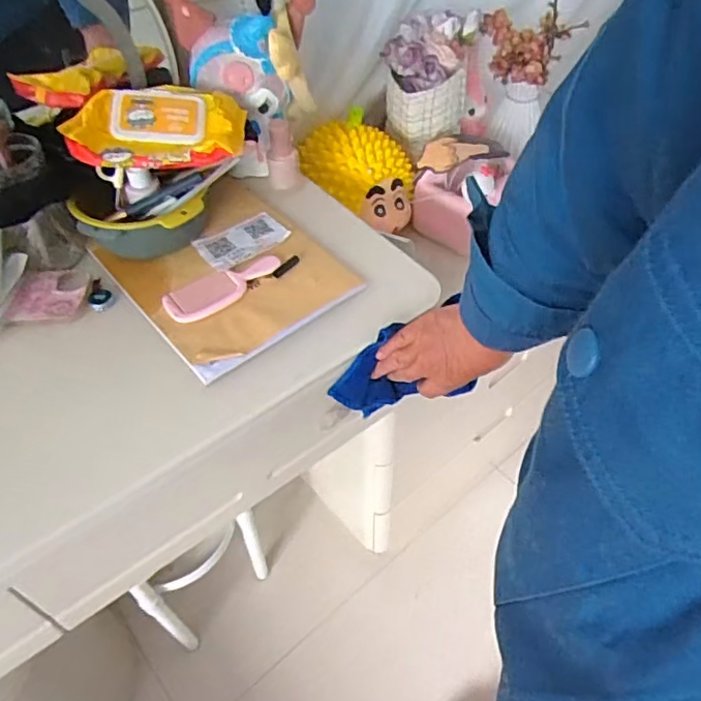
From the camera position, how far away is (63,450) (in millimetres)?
554

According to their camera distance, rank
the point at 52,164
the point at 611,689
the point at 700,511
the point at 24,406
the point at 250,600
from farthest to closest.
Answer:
the point at 250,600, the point at 52,164, the point at 24,406, the point at 611,689, the point at 700,511

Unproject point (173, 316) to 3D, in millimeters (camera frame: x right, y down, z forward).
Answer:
(-185, -35, 621)

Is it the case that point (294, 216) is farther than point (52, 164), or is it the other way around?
point (294, 216)

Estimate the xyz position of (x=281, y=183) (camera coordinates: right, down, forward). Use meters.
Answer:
(-0.086, -0.209, 0.746)

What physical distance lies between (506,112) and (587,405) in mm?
974

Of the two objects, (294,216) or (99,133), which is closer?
(99,133)

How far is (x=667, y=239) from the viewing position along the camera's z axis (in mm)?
144

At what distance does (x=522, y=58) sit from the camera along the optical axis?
0.916m

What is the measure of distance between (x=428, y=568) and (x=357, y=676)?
0.238 m

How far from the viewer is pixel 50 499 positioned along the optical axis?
51.7 cm

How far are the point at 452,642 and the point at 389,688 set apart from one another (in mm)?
142

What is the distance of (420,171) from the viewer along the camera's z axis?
895 mm

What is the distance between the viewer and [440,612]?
114.6 centimetres

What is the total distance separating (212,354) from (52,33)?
0.955 metres

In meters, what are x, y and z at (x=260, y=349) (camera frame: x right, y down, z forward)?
(-0.090, -0.001, 0.592)

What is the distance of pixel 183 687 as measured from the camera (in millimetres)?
1086

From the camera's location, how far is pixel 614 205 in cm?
28.4

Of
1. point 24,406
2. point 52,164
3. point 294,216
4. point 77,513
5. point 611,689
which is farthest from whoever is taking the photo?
point 294,216

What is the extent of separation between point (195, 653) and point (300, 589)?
0.219 meters

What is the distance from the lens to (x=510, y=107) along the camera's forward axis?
1.011 m

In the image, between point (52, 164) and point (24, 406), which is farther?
point (52, 164)

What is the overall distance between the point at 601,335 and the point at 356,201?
73.2 cm
